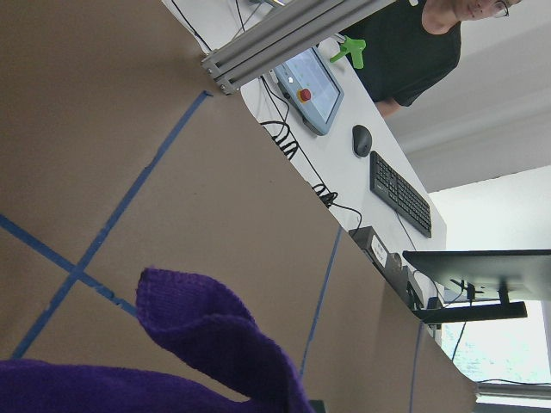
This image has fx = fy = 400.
- Camera-to-spot at (10,342) range?
Options: 71.0 centimetres | 37.0 centimetres | 136.2 centimetres
- 37.0 centimetres
- does the spot at (402,70) exceed 200 centimetres in distance from the camera
Options: Yes | No
- No
- The spot at (416,84) nearer to the lens than the spot at (158,181)?
Options: Yes | No
- No
- Give the 3D distance separating the spot at (158,78) and the spot at (402,70).
Options: 195.1 centimetres | 115.4 centimetres | 329.9 centimetres | 68.3 centimetres
- 115.4 centimetres
- Given the spot at (158,78) and the spot at (83,199), return the one closer to the camera.
Options: the spot at (83,199) | the spot at (158,78)
- the spot at (83,199)
- Has the spot at (117,137) got more than 40 centimetres of space between it and the camera?
Options: Yes | No
- Yes
